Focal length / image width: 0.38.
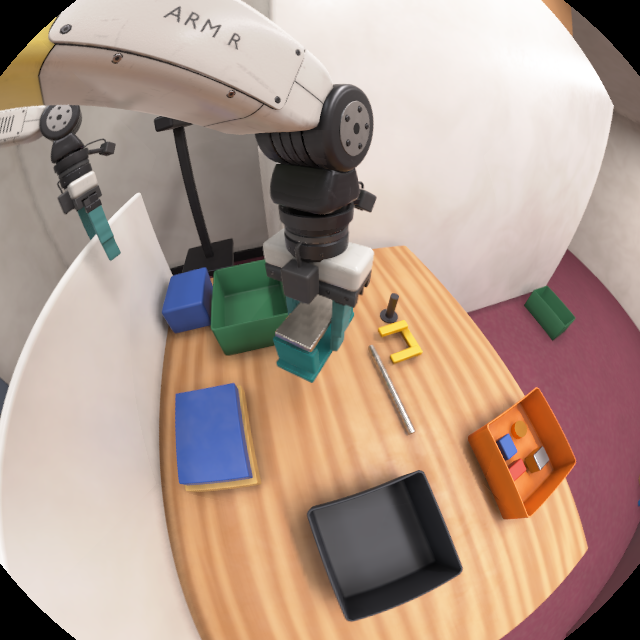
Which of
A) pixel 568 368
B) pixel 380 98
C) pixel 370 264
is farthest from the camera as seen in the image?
pixel 568 368

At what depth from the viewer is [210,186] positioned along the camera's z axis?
153.9 centimetres

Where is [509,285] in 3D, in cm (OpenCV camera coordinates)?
(155.2, -28.3, 154.9)

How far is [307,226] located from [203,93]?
0.14m

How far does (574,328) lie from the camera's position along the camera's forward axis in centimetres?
150.0

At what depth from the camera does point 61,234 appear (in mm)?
1176

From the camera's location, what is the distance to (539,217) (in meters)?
1.06

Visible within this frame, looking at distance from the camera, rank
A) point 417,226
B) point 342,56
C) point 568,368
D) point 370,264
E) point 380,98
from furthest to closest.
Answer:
1. point 568,368
2. point 417,226
3. point 380,98
4. point 342,56
5. point 370,264

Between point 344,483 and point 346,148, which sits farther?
point 344,483

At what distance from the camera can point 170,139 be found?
115.2 centimetres

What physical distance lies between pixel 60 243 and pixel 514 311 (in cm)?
416.9

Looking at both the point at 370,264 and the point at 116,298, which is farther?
the point at 116,298

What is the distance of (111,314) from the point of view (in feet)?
1.09

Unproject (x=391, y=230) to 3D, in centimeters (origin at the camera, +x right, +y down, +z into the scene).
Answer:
(28.9, -36.1, 90.5)

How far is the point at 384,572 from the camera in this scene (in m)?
0.24

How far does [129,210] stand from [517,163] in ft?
5.15

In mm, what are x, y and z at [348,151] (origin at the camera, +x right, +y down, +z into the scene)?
(20, -121, 144)

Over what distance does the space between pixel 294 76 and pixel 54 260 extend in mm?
2723

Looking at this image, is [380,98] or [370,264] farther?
[380,98]

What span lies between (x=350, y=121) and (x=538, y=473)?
2.299 ft

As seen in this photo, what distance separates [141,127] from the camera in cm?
98.3

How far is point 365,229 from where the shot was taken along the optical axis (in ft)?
2.86

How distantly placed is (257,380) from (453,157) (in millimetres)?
1031
